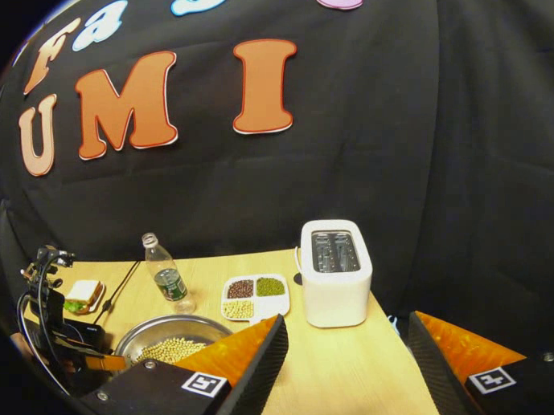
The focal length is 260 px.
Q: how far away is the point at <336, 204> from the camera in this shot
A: That's 796 millimeters.
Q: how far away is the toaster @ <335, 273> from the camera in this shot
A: That's 400 millimeters.
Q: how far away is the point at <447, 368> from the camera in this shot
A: That's 65 millimeters.
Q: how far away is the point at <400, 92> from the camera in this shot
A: That's 594 millimeters.
